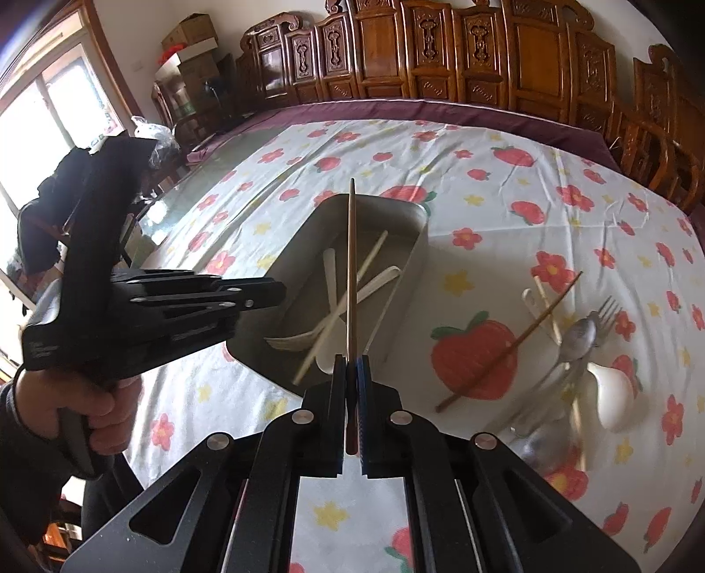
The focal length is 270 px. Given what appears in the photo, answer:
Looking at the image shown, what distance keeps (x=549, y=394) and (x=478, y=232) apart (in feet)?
0.64

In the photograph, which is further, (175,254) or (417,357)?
(175,254)

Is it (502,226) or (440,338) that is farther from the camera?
(502,226)

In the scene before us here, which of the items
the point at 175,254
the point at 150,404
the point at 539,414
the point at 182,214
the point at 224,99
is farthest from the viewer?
the point at 224,99

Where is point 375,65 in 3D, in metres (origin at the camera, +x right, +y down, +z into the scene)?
(0.113, -1.070, 0.912)

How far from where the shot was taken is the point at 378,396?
9.4cm

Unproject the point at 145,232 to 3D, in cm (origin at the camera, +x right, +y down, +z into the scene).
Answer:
(-52.4, -16.4, 53.1)

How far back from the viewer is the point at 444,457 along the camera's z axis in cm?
6.1

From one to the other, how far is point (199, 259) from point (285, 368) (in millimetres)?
257

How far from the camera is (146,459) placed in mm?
208

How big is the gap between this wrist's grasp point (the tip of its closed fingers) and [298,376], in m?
0.12

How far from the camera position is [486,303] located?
236 mm

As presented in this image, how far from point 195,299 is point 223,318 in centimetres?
2.0

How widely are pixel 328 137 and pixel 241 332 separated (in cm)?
49.6

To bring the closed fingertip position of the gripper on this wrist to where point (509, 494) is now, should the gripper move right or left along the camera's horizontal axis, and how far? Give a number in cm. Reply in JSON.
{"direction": "right", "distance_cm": 3.7}

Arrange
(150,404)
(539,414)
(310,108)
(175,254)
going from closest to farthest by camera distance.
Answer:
(539,414), (150,404), (175,254), (310,108)

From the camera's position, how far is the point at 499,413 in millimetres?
179

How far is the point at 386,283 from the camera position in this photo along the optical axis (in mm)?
270

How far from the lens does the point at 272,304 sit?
190 millimetres

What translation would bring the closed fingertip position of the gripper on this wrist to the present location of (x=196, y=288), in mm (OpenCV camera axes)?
(-110, -43, 40)

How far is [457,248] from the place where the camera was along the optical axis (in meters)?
0.28

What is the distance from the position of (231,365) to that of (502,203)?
15.11 inches

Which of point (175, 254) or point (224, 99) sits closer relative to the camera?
point (175, 254)

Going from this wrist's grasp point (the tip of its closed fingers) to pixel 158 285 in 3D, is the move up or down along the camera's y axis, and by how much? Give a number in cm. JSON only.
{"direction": "up", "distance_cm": 4.4}

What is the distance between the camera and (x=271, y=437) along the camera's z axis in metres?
0.07

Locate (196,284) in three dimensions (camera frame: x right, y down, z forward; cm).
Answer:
(-10.9, -0.9, 17.0)

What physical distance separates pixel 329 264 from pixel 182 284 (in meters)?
0.16
